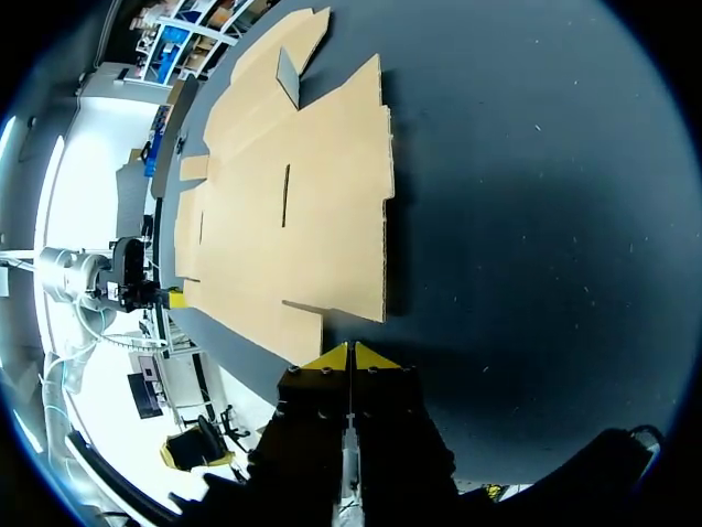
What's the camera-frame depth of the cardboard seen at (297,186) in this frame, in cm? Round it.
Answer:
about 14 cm
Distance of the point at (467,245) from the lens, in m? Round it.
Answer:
about 0.08 m
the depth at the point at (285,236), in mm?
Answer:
about 145 mm
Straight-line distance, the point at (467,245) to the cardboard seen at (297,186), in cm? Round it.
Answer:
about 11 cm
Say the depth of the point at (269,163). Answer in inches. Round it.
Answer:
about 6 in
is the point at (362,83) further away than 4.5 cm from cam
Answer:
yep
